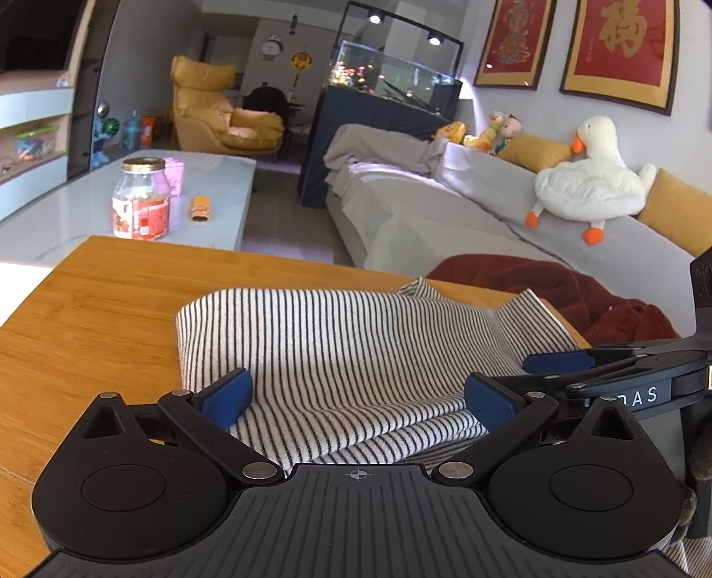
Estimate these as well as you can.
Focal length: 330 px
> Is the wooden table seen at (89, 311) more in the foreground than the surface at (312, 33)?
yes
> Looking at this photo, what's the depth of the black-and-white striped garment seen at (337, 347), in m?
0.170 meters
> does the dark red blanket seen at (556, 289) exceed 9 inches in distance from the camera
yes
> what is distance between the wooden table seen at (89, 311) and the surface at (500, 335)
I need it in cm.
31.1 centimeters
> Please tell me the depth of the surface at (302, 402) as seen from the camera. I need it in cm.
14.5 centimeters
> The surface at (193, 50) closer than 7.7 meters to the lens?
yes
